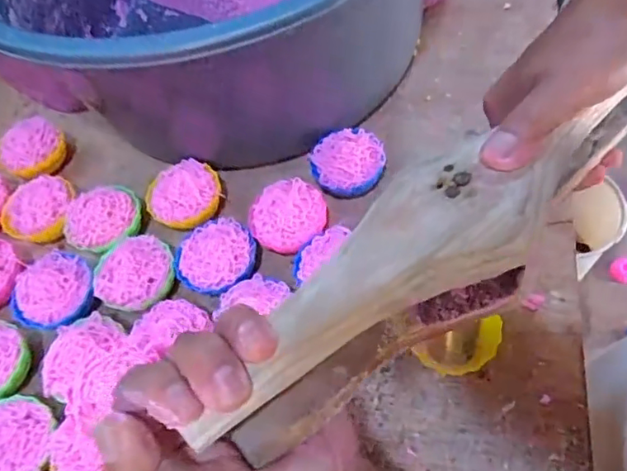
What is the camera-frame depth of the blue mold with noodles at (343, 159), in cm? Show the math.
Opposite edges: (309, 163), (386, 163)
Real size across the line of sight ≈ 6.6 cm
Size in pixels = 386 - 309 = 77 px
Focal length ≈ 540 px
Distance = focal length · real size / size in pixels = 540 · 6.6 / 77 = 46.3 cm
